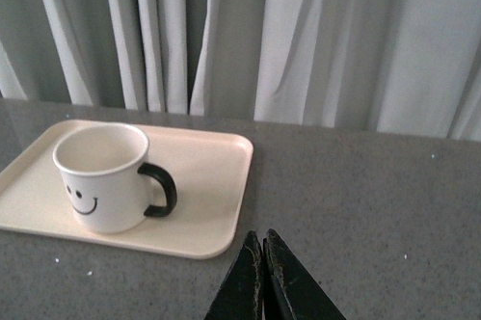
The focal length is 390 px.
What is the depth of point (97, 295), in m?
0.344
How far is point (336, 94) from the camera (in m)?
0.560
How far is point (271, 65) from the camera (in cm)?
54.5
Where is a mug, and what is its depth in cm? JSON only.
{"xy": [100, 160], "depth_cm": 44.2}
